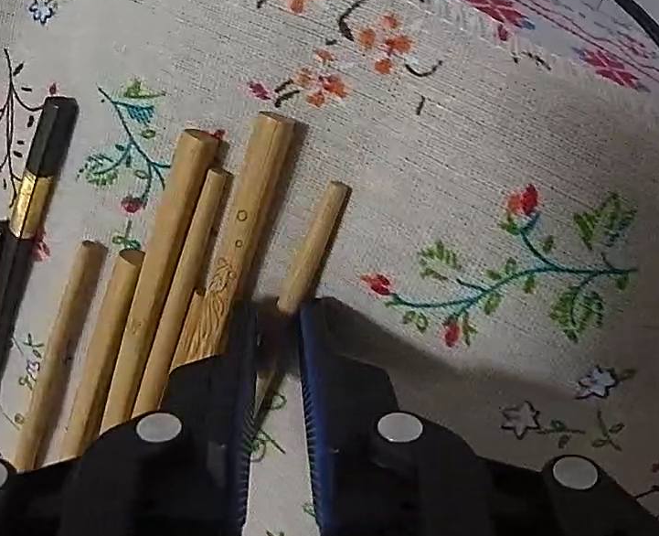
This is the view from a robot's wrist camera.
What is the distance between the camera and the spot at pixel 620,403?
Maybe 0.107 m.
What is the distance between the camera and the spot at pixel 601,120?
Maybe 0.094 m.
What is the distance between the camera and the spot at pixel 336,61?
Maybe 0.104 m.
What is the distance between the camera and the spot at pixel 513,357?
Maybe 0.111 m.
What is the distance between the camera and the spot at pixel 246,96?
Maybe 0.112 m.
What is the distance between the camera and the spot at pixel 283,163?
Maybe 0.114 m.
